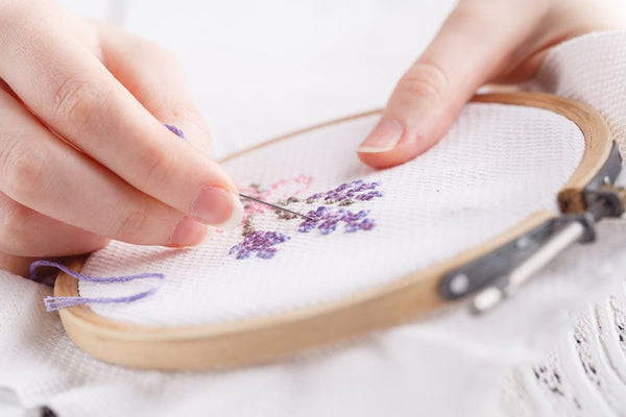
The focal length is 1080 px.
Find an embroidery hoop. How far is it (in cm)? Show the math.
Location: (326, 314)
Opposite edges: (104, 360), (609, 155)
Apparent size = sqrt((609 - 104)^2 + (360 - 155)^2) = 545 px
True size: about 13.2 cm
Distance = focal length * true size / apparent size = 1080 * 13.2 / 545 = 26.2 cm
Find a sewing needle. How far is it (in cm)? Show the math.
Location: (274, 206)
Opposite edges: (239, 194), (314, 219)
Apparent size = sqrt((314 - 239)^2 + (219 - 194)^2) = 79 px
True size: about 2.4 cm
Distance = focal length * true size / apparent size = 1080 * 2.4 / 79 = 32.8 cm
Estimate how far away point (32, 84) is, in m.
0.32
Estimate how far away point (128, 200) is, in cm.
31.3
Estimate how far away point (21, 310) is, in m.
0.32
